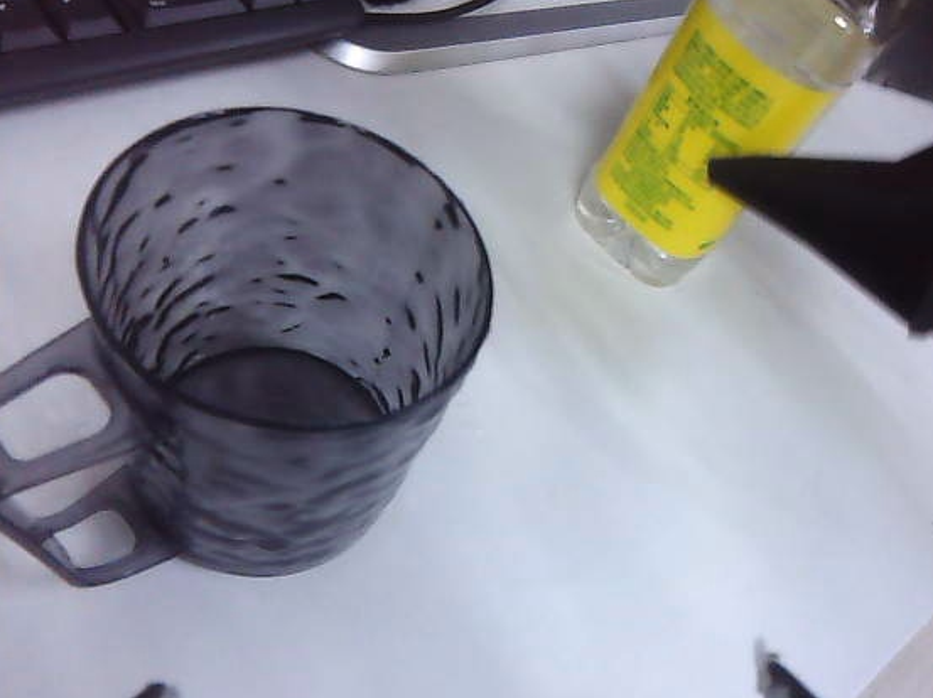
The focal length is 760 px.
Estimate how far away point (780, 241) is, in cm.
36.1
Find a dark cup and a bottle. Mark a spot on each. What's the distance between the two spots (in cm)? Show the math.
Dark cup: pixel (282, 339), depth ≈ 23.8 cm
Bottle: pixel (704, 145), depth ≈ 25.9 cm
Offset across the image ≈ 15.1 cm
Depth offset = 25.9 - 23.8 = 2.1 cm
Distance = sqrt(offset across the image^2 + depth offset^2) = sqrt(15.1^2 + 2.1^2) = 15.2 cm
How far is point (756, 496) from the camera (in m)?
0.285
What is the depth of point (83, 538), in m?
0.199
